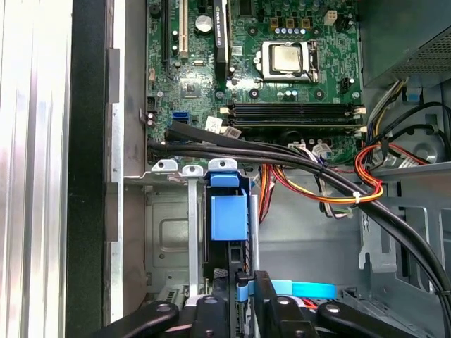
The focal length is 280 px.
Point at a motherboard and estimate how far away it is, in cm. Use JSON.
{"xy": [262, 70], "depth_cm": 31.4}
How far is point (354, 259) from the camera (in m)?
0.32
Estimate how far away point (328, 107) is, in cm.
31.1
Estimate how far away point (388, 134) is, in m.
0.31
